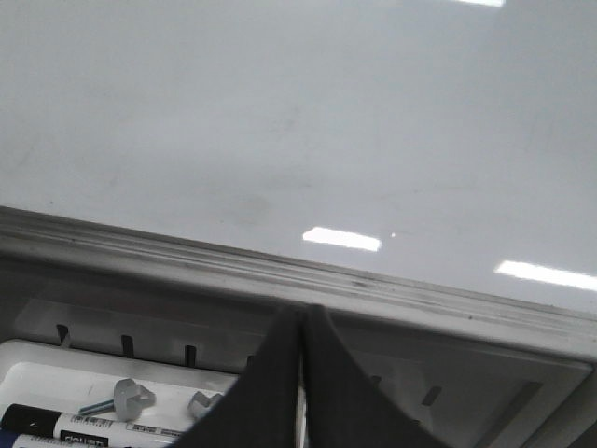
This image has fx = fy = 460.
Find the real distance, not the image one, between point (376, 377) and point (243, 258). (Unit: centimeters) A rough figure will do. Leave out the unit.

14

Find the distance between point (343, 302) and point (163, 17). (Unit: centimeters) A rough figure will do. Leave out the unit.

14

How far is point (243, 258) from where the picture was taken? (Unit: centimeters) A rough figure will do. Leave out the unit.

19

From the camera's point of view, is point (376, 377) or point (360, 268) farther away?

point (376, 377)

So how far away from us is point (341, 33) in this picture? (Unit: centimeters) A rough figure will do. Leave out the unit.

19

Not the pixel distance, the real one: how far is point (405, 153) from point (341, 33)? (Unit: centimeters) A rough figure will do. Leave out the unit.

6

